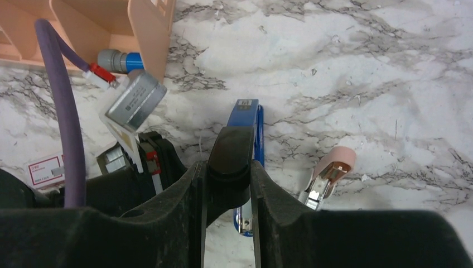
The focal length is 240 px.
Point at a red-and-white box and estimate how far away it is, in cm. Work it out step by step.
Location: (44, 170)
Edges: (41, 158), (50, 185)
Apparent span = √((50 - 41)² + (185 - 158)²) = 28 px
Real span ≈ 3.7 cm
Distance = focal length × real span / apparent span = 240 × 3.7 / 28 = 31.7 cm
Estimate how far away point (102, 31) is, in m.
0.30
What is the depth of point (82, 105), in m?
0.32
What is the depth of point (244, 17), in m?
0.29
